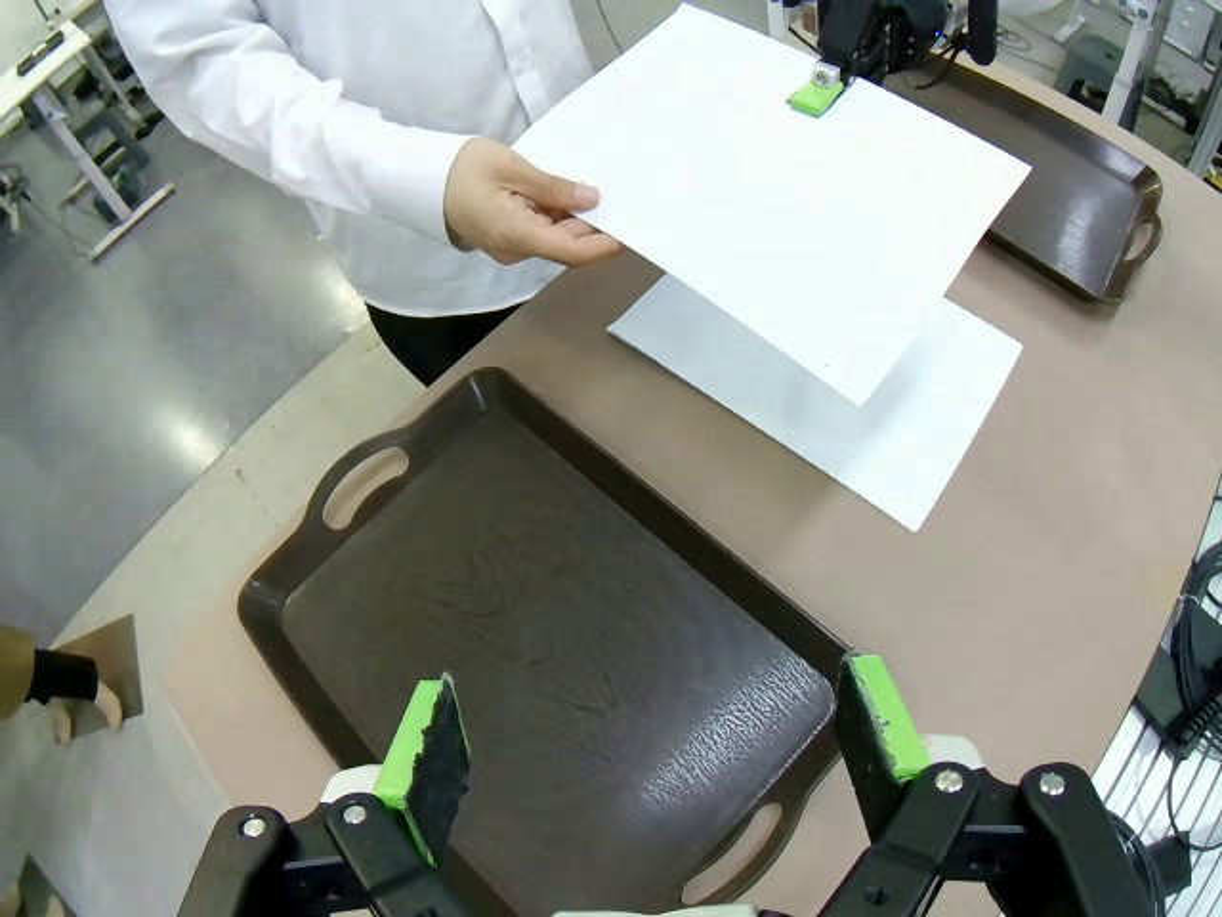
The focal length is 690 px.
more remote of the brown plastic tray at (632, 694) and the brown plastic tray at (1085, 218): The brown plastic tray at (1085, 218).
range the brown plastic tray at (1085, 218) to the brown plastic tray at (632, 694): 65.4 centimetres.
